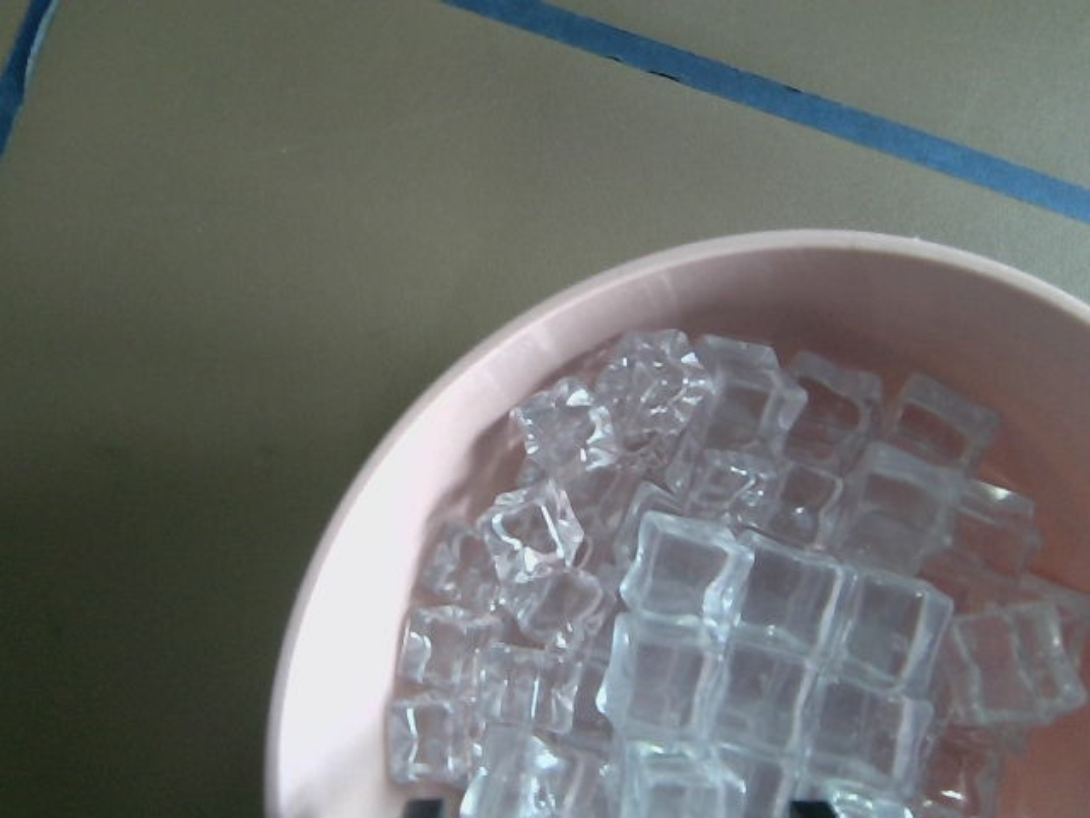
> In which direction, left or right, would the ice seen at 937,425 travel across the frame if it were taken away from the middle?
right
> Placing a thin print of this photo face down on a lightbox and looking down through the paper, which side would the ice appear on: left or right?
left
> If the image were mirrored left to right before planning, on which side, right or left, would the pink bowl seen at 888,305 appear?
left
